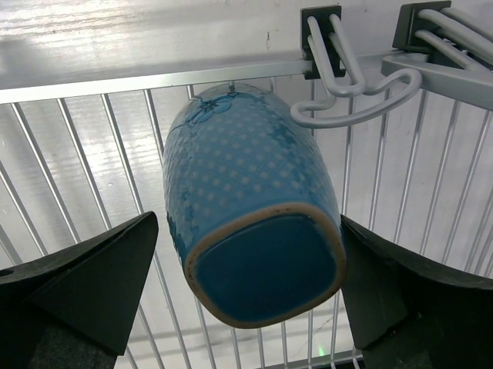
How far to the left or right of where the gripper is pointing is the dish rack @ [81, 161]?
The off-center distance of the dish rack from the gripper centerline is 12.4 centimeters to the left.
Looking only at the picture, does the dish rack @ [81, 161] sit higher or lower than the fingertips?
In the picture, the dish rack @ [81, 161] appears higher than the fingertips.
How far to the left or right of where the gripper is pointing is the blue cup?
The off-center distance of the blue cup from the gripper centerline is 0.6 centimeters to the right.
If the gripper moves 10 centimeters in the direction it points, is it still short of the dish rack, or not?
nope
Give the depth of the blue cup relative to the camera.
Relative to the camera, the blue cup sits at a depth of 8.8 centimeters.
